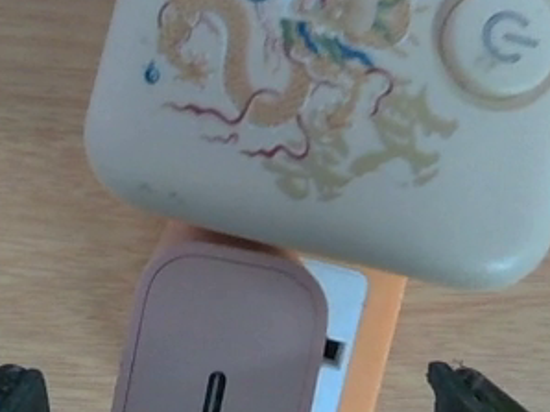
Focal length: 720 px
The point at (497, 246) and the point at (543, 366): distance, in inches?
About 4.3 inches, straight-line.
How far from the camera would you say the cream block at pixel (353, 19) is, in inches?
Its depth is about 3.2 inches.
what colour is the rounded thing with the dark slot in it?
it's a dusty pink or mauve colour.
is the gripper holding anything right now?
no, the gripper's fingers look open and empty.
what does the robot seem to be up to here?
it seems to be lining up over a small pile of objects, maybe to pick one up, but the exact task isn't clear.
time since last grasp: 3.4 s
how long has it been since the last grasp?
it's been 3.4 s since the last grasp.
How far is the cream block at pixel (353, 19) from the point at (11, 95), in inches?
It comes to 4.5 inches.
